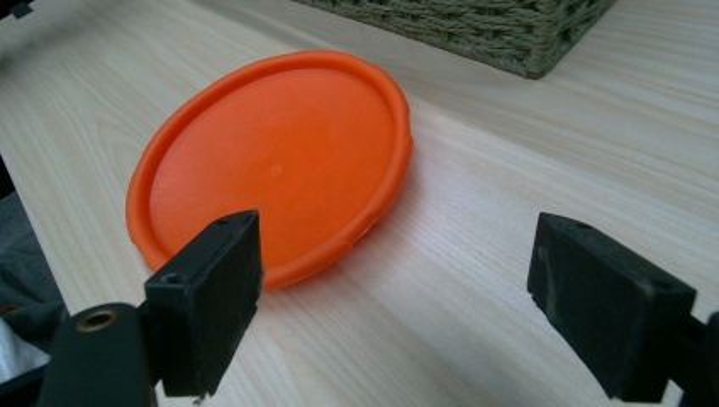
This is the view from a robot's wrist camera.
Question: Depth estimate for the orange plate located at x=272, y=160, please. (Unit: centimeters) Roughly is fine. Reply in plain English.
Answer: In this image, the depth of the orange plate located at x=272, y=160 is roughly 20 centimeters.

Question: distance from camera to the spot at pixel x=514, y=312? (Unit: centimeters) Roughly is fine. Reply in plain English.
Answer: From where the picture was taken, the spot at pixel x=514, y=312 is about 13 centimeters away.

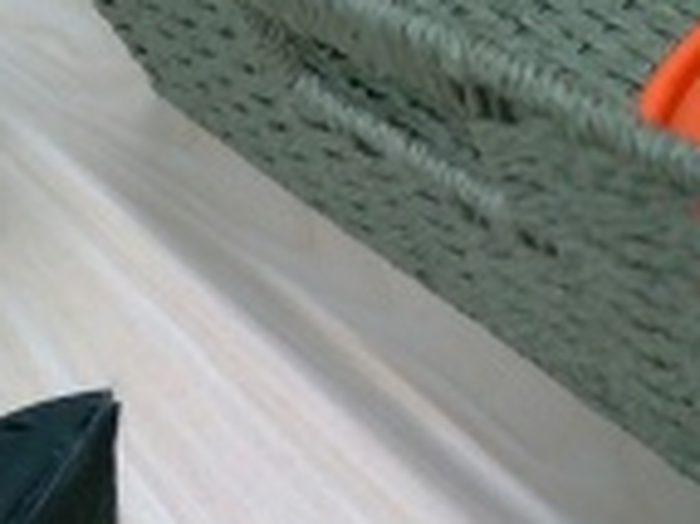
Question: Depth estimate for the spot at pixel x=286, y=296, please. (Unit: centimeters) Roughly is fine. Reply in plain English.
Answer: In this image, the depth of the spot at pixel x=286, y=296 is roughly 34 centimeters.

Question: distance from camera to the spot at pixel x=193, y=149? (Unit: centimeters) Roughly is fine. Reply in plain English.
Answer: From where the picture was taken, the spot at pixel x=193, y=149 is about 40 centimeters away.

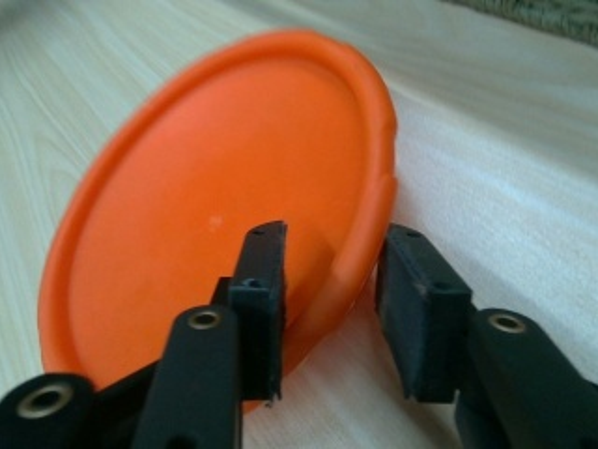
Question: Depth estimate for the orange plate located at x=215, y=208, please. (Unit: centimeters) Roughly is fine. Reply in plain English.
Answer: In this image, the depth of the orange plate located at x=215, y=208 is roughly 16 centimeters.

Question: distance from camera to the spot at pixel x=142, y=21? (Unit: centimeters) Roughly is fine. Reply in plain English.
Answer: From where the picture was taken, the spot at pixel x=142, y=21 is about 26 centimeters away.

